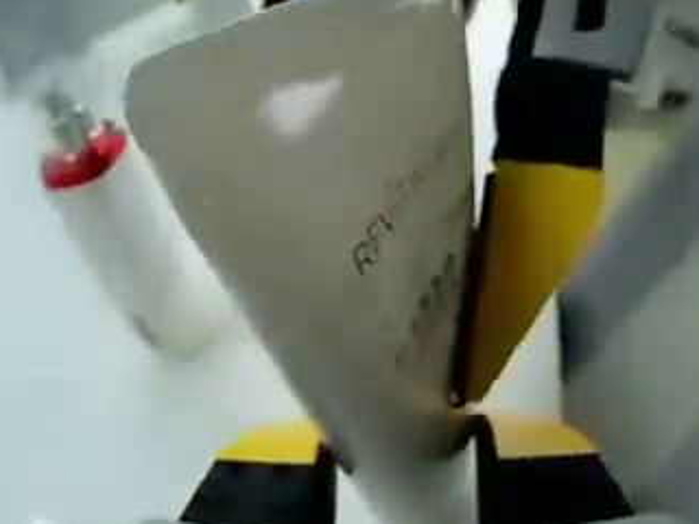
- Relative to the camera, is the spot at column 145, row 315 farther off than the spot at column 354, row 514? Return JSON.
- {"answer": true}
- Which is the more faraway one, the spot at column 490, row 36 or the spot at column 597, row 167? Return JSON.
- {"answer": "spot at column 490, row 36"}
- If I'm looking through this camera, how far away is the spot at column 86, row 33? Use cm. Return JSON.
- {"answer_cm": 227.4}
